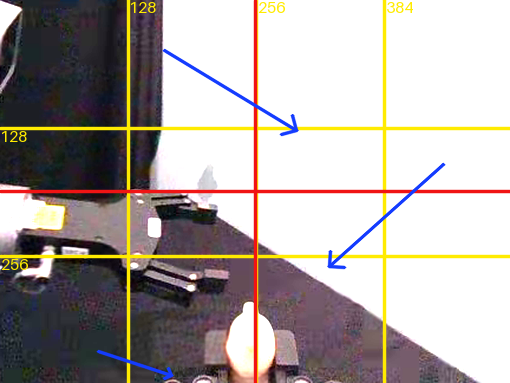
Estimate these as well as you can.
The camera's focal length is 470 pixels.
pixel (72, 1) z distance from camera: 87.4 centimeters
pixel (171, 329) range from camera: 45.7 centimeters
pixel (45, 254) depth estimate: 31.2 centimeters
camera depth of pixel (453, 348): 46.8 centimeters
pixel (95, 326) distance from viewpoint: 44.3 centimeters
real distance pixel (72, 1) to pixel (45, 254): 72.4 centimeters
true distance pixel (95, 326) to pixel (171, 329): 7.4 centimeters
